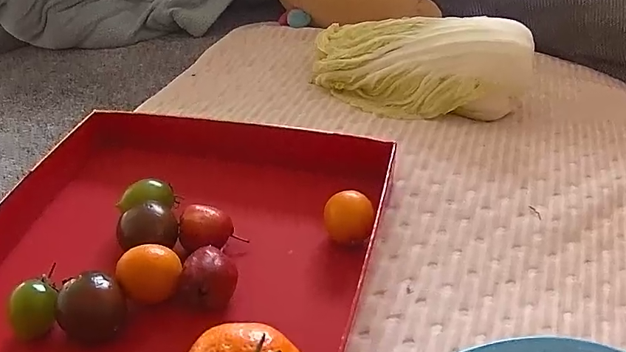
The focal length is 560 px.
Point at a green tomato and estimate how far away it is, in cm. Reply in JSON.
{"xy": [32, 299], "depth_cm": 29.1}
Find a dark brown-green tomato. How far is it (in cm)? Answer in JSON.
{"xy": [90, 306], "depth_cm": 28.3}
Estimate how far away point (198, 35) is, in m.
0.61
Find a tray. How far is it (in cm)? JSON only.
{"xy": [271, 176], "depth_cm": 38.9}
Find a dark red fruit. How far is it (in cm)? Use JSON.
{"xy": [209, 277], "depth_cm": 29.2}
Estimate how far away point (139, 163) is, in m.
0.42
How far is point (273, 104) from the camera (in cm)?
46.4
